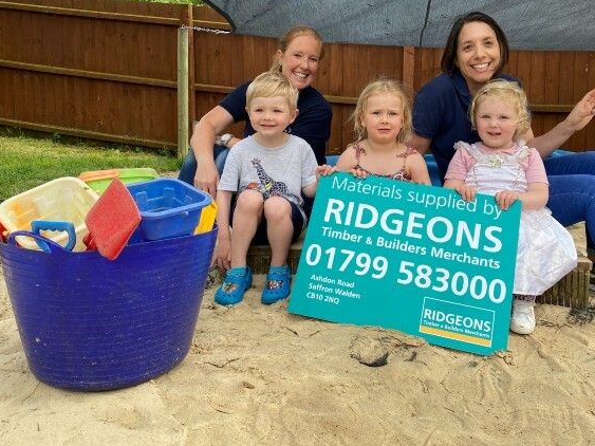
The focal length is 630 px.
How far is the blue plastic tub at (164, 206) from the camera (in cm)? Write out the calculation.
Opposite edges: (133, 199), (212, 199)
True size: about 21.7 cm
Size in the image = 212 - 133 = 79 px
Depth = focal length * true size / size in the image = 630 * 21.7 / 79 = 173.1 cm
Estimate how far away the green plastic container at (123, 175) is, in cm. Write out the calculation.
Opposite edges: (82, 181), (158, 173)
True size: about 25.3 cm
Size in the image = sqrt((158 - 82)^2 + (181 - 173)^2) = 76 px
Depth = focal length * true size / size in the image = 630 * 25.3 / 76 = 209.7 cm
